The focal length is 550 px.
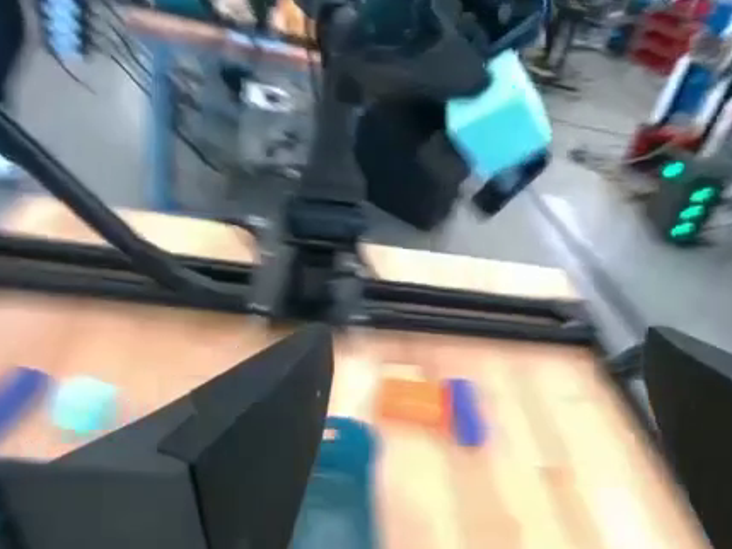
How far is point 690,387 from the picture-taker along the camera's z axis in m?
0.084

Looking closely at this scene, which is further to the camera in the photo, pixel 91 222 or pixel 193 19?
pixel 193 19

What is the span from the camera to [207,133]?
263.3 centimetres

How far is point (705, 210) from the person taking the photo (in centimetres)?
318.3

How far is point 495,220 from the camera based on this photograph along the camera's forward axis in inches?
118.37

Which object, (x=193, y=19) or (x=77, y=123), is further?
(x=77, y=123)

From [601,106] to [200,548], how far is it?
6.205 metres

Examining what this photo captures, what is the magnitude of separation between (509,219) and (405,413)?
269.9 cm

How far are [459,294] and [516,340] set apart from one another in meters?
0.091

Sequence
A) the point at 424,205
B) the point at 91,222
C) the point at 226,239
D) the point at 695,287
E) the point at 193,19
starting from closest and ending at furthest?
the point at 91,222 → the point at 226,239 → the point at 193,19 → the point at 424,205 → the point at 695,287

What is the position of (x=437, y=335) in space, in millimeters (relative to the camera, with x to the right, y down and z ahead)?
(87, 72, 649)

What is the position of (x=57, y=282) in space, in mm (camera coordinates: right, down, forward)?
(-305, 8, 582)

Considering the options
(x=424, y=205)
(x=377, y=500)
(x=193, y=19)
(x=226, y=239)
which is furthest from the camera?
(x=424, y=205)

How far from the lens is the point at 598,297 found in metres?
2.528

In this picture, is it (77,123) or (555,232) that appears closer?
(77,123)

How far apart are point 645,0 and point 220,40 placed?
4.858 meters

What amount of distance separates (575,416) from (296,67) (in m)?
1.328

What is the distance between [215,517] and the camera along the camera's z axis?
0.231 feet

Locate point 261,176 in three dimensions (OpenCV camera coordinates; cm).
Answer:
(-45.0, -43.4, 248.5)

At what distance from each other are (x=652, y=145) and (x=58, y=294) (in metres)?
4.469

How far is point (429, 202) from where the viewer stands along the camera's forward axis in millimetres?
2499

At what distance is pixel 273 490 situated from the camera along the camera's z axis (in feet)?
0.287

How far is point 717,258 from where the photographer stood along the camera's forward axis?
10.731ft
